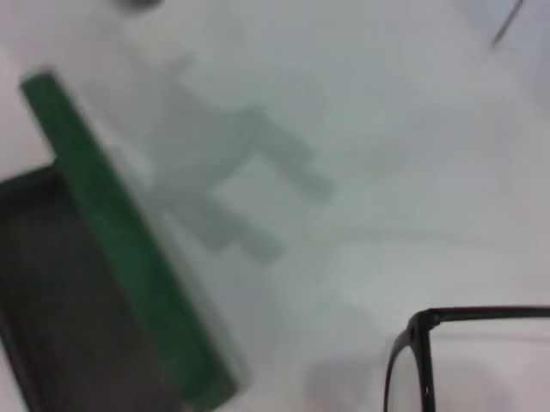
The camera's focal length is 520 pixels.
Judge whether the point at (346, 187) lies more than 70 cm away from the camera. No
Estimate how far from the lens the point at (172, 82) is. Depth: 35.1 cm.
What distance is the point at (367, 299) from the camera at? I'd estimate 30.1 cm.
Camera-to-point at (467, 131) range? It's 36.9 cm away.
